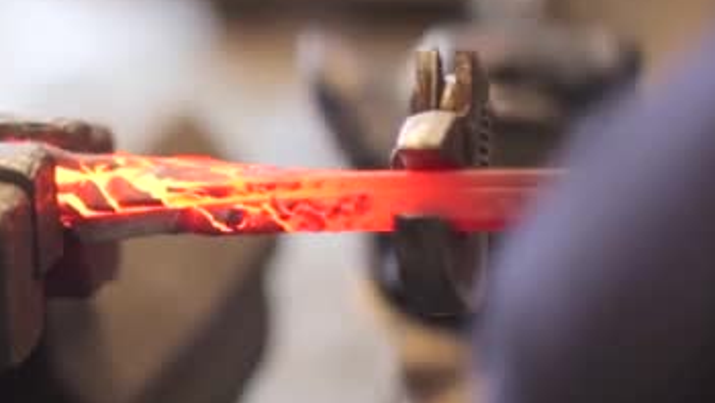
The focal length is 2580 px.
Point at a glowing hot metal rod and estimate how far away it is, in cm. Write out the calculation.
Pixel: (274, 195)
Opposite edges: (58, 195), (552, 178)
Size in pixels = √((552 - 58)² + (195 - 178)²) = 494 px
Actual size ≈ 12.5 cm
Depth = focal length × actual size / size in pixels = 2580 × 12.5 / 494 = 65.3 cm
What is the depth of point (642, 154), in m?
0.500
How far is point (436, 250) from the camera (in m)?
0.618
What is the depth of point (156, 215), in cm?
65.7
